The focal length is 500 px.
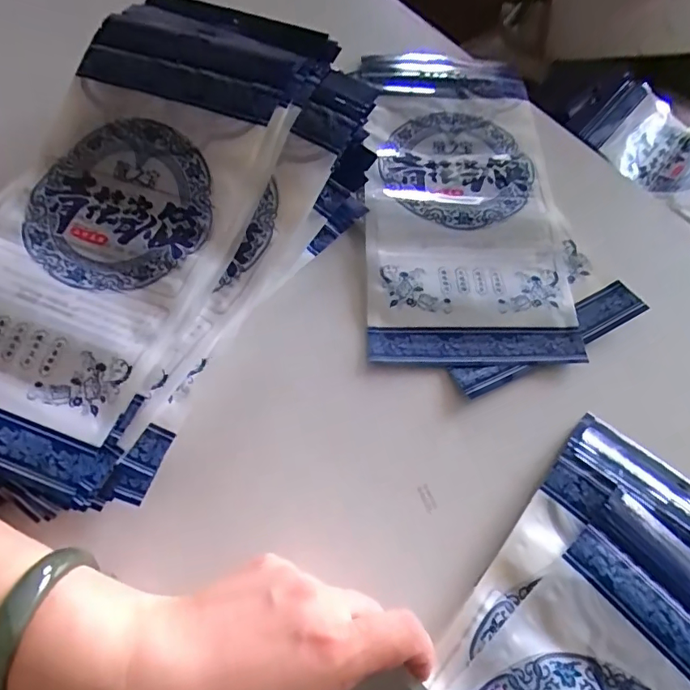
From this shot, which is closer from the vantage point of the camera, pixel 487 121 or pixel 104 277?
pixel 104 277

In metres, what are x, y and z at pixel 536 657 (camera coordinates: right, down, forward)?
(0.100, 0.162, 0.260)

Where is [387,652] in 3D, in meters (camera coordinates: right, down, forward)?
(0.019, 0.135, 0.220)

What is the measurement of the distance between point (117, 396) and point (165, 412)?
0.03 metres

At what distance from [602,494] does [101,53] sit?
0.44 meters

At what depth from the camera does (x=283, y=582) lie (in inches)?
9.26

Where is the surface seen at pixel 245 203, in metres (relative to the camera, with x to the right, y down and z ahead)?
(-0.065, -0.092, 0.326)

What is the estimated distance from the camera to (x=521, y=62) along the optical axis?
0.89m

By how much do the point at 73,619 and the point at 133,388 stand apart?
11.7 centimetres

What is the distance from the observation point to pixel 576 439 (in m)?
0.32

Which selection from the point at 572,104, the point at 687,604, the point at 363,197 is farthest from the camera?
the point at 572,104

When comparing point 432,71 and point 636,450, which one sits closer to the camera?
point 636,450

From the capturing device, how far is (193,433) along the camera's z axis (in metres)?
0.31

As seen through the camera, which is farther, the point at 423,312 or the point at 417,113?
the point at 417,113

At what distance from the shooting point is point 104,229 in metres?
0.33

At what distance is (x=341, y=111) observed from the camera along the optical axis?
13.39 inches

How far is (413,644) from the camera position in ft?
0.74

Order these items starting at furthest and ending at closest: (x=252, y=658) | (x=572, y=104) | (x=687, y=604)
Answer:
(x=572, y=104) → (x=687, y=604) → (x=252, y=658)

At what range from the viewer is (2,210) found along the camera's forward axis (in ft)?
1.08

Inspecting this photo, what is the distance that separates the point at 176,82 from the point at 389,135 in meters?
0.17

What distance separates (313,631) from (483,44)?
38.51 inches

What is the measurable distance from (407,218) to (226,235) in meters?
0.14

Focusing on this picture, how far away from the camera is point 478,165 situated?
414 mm
